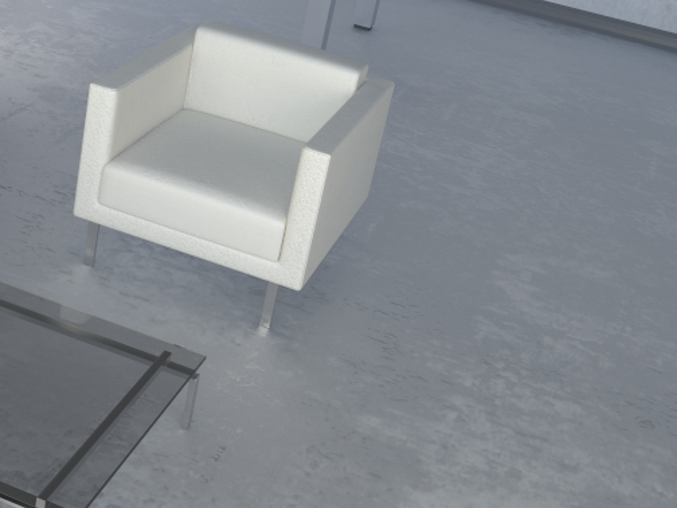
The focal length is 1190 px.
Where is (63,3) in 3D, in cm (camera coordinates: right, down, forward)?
(-141, -129, 599)

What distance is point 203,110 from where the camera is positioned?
400 cm

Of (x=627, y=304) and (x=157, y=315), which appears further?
(x=627, y=304)

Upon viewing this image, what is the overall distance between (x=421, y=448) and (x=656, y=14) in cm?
502

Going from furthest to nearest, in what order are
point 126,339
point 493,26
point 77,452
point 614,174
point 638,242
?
point 493,26, point 614,174, point 638,242, point 126,339, point 77,452

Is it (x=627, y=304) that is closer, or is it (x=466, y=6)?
(x=627, y=304)

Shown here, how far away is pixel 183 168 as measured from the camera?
11.6ft

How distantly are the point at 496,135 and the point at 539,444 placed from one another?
7.94 feet

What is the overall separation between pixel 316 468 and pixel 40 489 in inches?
31.9

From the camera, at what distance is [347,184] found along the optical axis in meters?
3.69

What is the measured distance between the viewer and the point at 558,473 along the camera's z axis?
10.7ft

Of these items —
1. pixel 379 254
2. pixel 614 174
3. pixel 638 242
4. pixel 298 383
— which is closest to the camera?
pixel 298 383

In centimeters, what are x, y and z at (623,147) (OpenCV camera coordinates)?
(133, -50, 573)

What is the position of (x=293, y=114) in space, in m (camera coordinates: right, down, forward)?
(-0.15, -0.46, 3.91)

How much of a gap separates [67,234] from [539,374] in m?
1.54

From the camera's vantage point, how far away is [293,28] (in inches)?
252

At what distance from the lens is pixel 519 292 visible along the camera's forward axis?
4.14 metres

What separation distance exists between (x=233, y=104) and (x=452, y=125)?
179cm

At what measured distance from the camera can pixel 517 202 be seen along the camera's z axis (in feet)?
15.9

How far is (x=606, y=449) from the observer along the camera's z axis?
3403 mm

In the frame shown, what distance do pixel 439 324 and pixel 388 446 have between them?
2.39 feet

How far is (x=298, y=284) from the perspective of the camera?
3.47 m

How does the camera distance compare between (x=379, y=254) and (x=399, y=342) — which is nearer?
(x=399, y=342)
